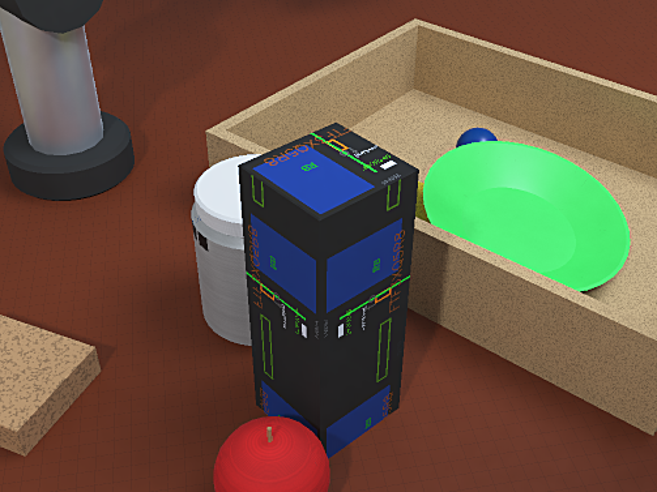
How far from the point at column 199, row 416 is the plate at pixel column 529, row 210? Answer in a sentence.

A string stretched from the plate at pixel column 529, row 210 to the point at column 199, row 416 would measure 0.322 m.

Give me the depth of the plate at pixel column 529, row 210. Answer in a sentence.

The distance from the camera to the plate at pixel column 529, row 210 is 0.687 m.

Tell me by how much the point at column 496, row 234 is farther from the camera than the point at column 199, row 416. Answer in a sentence.

The camera's distance to the point at column 496, row 234 is greater than its distance to the point at column 199, row 416 by 0.119 m.

